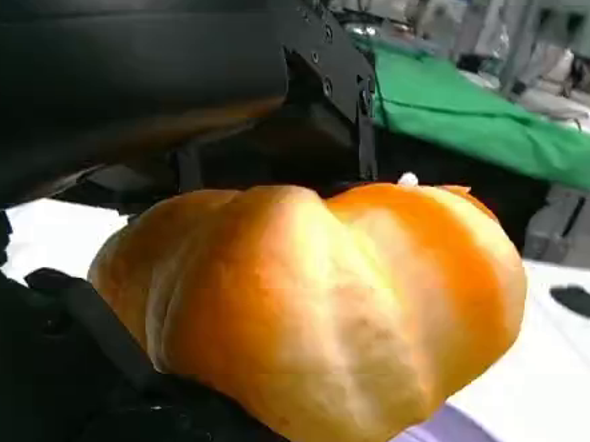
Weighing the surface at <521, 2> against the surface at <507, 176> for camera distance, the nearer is the surface at <507, 176>.
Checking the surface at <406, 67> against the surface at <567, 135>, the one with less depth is the surface at <567, 135>.
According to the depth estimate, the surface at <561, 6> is 45.1in from the camera.
